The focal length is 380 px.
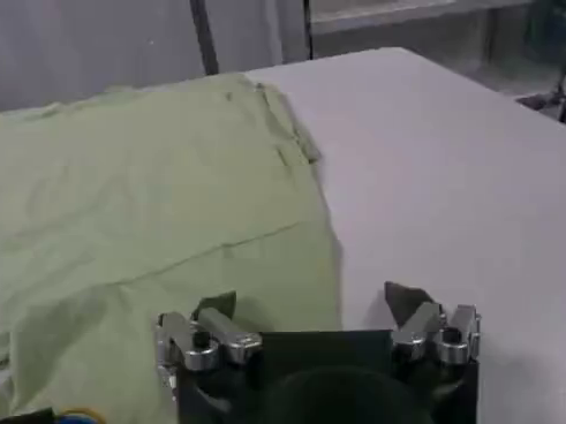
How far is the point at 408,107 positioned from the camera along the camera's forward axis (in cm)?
34.4

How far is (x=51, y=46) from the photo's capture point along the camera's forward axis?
5.416 ft

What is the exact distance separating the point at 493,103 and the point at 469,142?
7.7cm

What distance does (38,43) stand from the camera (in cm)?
163.5

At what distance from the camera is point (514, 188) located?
24.7 cm

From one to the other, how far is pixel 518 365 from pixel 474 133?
20.0 cm

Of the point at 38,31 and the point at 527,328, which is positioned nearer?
the point at 527,328

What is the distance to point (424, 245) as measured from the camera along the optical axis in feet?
0.72

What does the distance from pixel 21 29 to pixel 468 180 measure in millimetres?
1918

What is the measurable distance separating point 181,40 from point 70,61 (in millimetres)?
478

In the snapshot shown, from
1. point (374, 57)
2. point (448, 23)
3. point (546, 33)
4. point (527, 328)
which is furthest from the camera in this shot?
point (448, 23)

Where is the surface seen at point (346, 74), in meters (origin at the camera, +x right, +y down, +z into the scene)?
(0.070, -0.151, 0.418)

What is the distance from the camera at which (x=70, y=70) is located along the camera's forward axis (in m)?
1.72

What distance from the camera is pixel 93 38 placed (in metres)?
1.66

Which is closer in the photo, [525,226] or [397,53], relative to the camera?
[525,226]

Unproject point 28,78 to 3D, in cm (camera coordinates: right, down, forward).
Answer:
(-109.8, -57.4, 171.2)

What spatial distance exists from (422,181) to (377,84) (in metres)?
0.17

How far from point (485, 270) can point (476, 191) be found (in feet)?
0.23

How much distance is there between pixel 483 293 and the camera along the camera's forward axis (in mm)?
189

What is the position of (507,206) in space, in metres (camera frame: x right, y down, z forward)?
(0.144, -0.003, 0.234)

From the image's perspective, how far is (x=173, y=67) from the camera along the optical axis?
1790 millimetres

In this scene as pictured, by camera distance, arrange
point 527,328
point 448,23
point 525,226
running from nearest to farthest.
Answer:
point 527,328 → point 525,226 → point 448,23

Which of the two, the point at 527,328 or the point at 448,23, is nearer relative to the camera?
the point at 527,328
